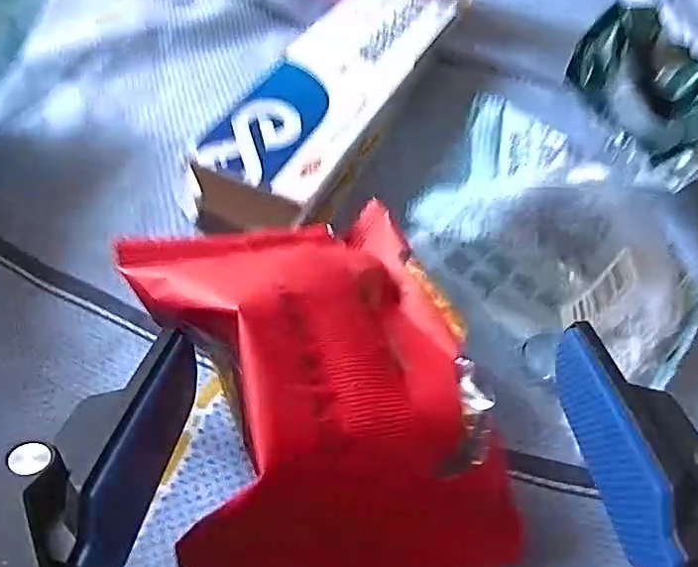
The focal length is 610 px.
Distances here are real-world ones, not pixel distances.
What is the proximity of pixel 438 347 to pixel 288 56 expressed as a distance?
12.5cm

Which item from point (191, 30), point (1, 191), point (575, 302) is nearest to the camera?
point (575, 302)

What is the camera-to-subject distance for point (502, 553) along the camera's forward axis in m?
0.11

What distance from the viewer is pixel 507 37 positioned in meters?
0.26

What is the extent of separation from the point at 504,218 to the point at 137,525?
0.11 meters

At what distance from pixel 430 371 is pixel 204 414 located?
58mm

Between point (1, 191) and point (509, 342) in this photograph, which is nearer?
point (509, 342)

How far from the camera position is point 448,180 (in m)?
0.20

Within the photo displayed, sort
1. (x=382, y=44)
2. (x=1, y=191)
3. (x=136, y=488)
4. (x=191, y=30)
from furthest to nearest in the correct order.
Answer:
(x=191, y=30) → (x=382, y=44) → (x=1, y=191) → (x=136, y=488)

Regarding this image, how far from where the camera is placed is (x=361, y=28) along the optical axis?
0.688ft

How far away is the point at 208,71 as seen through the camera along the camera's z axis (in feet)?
0.76

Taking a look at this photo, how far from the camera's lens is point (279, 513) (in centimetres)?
10.0

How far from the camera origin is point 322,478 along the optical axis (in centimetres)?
9.9

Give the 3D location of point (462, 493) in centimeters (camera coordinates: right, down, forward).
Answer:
(2.0, 3.9, 10.7)

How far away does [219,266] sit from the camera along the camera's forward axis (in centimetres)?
11.6

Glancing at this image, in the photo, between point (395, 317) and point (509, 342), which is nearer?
point (395, 317)

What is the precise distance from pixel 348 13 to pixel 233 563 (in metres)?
0.19

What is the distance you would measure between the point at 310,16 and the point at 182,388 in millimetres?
210

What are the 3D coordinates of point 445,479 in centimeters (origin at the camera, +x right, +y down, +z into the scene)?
(1.7, 3.6, 10.5)

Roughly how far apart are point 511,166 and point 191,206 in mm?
94

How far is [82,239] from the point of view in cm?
17.0

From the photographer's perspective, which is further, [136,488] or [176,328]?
[176,328]

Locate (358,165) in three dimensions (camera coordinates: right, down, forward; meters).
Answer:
(0.003, -0.037, 0.187)
